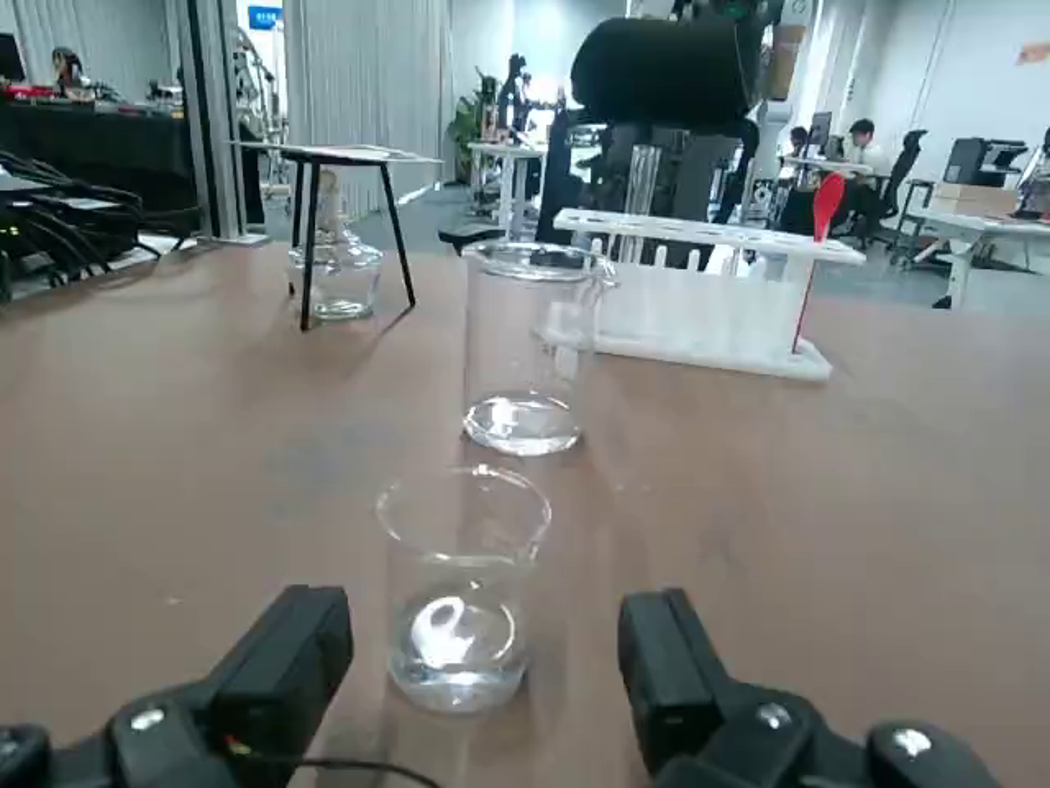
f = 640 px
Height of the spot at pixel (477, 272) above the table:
9.1 centimetres
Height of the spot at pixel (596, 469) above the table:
0.0 centimetres
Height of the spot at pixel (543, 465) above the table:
0.0 centimetres
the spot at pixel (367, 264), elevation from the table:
4.2 centimetres
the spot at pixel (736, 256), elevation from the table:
8.1 centimetres
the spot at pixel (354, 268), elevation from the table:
4.0 centimetres
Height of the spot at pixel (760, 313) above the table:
3.8 centimetres
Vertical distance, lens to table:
16.7 centimetres
